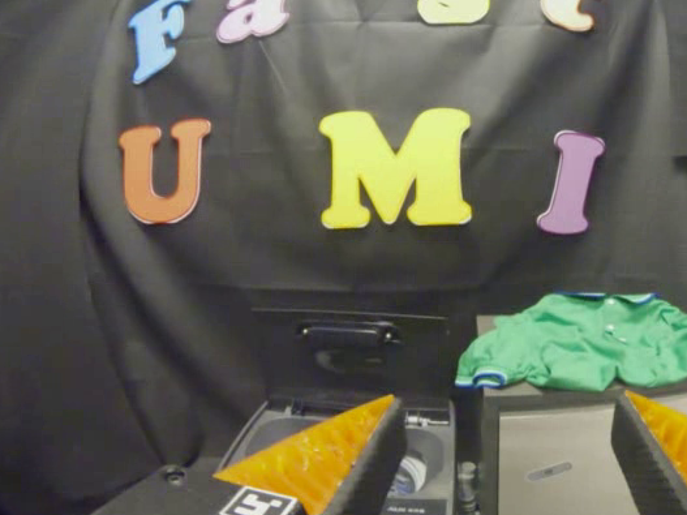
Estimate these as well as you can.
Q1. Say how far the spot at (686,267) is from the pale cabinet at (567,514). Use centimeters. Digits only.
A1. 87.4

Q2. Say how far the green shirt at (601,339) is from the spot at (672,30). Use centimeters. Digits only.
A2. 106.4

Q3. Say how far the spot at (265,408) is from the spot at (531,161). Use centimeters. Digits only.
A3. 90.8

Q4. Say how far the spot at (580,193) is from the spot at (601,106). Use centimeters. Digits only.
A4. 28.3

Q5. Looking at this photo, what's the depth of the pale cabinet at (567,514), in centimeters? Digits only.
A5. 44.2

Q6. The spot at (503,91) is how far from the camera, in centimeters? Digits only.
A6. 91.2

